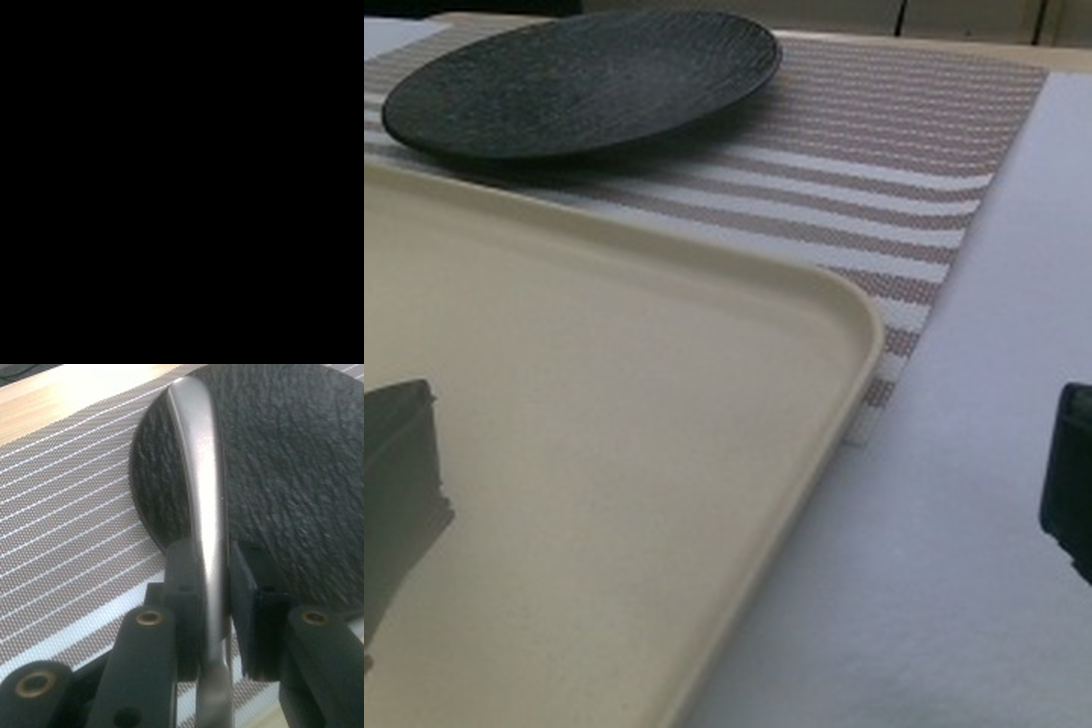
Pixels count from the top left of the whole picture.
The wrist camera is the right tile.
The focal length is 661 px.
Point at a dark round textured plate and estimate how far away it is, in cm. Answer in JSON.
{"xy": [587, 74], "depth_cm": 36.9}
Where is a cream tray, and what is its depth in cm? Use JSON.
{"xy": [413, 304], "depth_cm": 23.2}
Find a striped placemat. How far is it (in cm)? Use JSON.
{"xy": [920, 168], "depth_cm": 26.7}
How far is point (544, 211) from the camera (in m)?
0.252
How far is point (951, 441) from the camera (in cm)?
16.8
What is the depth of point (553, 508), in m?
0.163
